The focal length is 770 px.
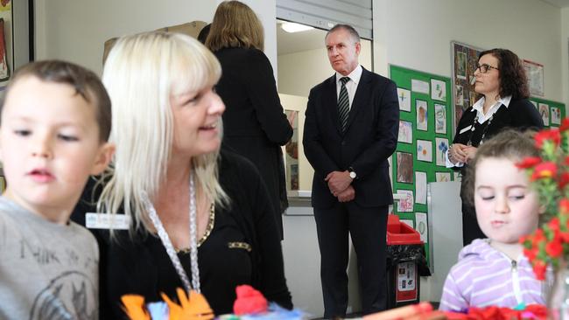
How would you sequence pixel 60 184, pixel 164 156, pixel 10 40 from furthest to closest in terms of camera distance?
pixel 10 40 > pixel 164 156 > pixel 60 184

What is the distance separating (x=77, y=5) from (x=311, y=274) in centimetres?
266

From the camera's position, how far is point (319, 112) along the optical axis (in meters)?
4.27

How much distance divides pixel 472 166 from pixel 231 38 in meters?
1.71

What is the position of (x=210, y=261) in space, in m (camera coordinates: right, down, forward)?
(-0.13, 0.19, 1.39)

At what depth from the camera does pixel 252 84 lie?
3.15 metres

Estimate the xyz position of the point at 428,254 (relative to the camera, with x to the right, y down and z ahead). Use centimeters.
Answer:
(120, 79, 637)

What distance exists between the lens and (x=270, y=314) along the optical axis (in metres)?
0.89

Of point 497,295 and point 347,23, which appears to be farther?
point 347,23

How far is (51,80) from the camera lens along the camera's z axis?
3.40ft

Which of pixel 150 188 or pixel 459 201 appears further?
pixel 459 201

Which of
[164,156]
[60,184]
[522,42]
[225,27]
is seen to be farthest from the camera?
[522,42]

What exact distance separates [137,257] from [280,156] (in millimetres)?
2022

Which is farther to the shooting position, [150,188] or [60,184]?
[150,188]

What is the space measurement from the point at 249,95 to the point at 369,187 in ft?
3.74

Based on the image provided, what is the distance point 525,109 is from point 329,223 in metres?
1.18

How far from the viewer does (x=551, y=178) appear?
878 millimetres

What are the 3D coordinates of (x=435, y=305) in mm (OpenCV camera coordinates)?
(1079, 1042, 5469)

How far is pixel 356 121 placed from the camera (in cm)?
414

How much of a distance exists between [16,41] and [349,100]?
9.58ft

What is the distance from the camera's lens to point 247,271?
1.44m

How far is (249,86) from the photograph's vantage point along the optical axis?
3.15 meters

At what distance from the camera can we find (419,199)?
21.0 feet
